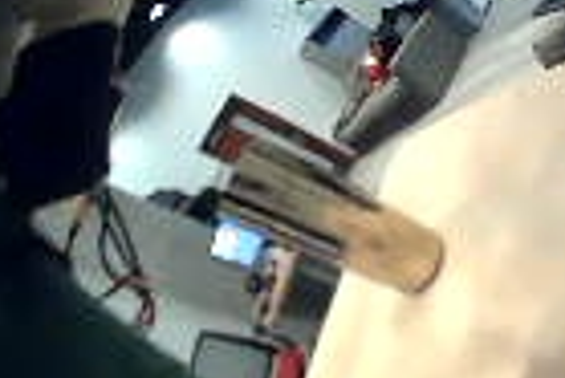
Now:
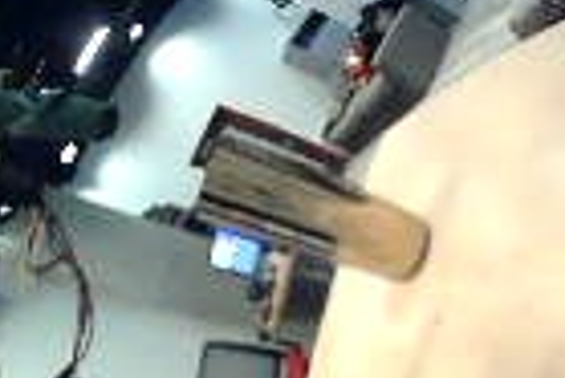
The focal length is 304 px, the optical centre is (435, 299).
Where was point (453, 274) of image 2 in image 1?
[464, 293]
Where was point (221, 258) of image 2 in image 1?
[222, 247]
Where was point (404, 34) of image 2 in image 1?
[423, 41]
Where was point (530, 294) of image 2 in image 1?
[540, 320]
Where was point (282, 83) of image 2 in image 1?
[297, 77]
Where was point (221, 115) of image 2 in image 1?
[233, 104]
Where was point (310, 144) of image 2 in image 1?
[320, 140]
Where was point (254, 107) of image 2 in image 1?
[266, 99]
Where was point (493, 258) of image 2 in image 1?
[506, 281]
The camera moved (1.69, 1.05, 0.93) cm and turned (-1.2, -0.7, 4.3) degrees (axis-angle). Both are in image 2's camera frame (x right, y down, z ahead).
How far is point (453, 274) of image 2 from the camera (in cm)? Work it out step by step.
In image 1: (464, 293)
Lens distortion: small
Corrected for the turn = (464, 293) rotated by (1.2, 0.7, -4.3) degrees = (467, 284)
Parallax in x = 467 - 453 = 14 px
Pixels from centre = 467 - 435 = 32 px
Depth = (focal length × move right - pixels from centre × move ahead) / parallax = (304 × 1.69 - 32 × 0.93) / 14 = (513.76 - 29.76) / 14 = 484 / 14 = 34.6 cm
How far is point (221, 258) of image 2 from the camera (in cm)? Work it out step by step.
In image 1: (222, 247)
Lens distortion: too large to triangulate
Estimated depth ≈ 165.3 cm
